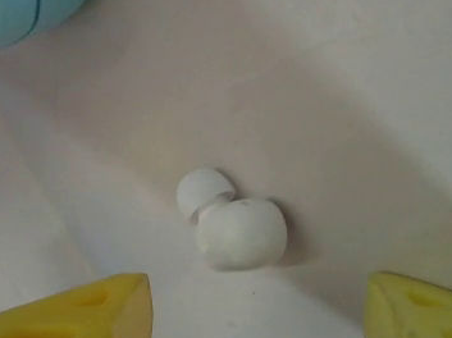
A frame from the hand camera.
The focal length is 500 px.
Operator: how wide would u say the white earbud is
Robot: About 1.6 centimeters.
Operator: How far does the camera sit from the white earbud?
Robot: Roughly 9.4 centimeters from the viewpoint.
